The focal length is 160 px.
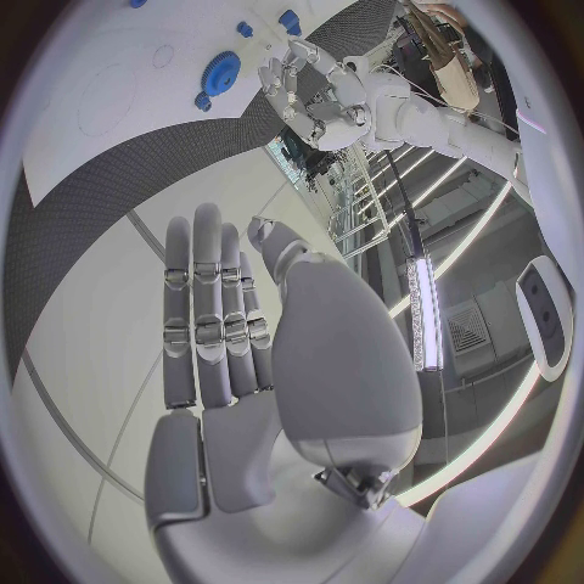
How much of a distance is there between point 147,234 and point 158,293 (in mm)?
296

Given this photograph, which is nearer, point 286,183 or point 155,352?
point 155,352

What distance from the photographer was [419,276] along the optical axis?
0.51 meters

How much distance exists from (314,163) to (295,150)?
0.24m

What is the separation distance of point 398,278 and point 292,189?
70.32 inches

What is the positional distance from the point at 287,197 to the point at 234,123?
0.98 metres

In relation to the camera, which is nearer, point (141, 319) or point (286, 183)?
point (141, 319)

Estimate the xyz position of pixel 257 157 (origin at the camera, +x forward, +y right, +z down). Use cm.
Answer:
(110.1, -23.0, -83.6)

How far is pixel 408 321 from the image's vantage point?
1.68 meters

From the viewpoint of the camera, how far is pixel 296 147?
56.53 inches

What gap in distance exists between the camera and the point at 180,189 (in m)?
0.81

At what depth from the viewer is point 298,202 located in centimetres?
127.4

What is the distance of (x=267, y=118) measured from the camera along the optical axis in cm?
39.0

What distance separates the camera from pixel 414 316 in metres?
0.48

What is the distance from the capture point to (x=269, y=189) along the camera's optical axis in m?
1.17

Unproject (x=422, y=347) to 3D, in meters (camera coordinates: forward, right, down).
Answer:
(0.436, 0.470, 0.156)

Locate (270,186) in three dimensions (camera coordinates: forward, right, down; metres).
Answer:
(1.165, -0.125, -0.649)

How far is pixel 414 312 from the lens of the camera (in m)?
0.49

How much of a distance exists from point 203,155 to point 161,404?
116.4cm

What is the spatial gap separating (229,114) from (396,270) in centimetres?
248.1
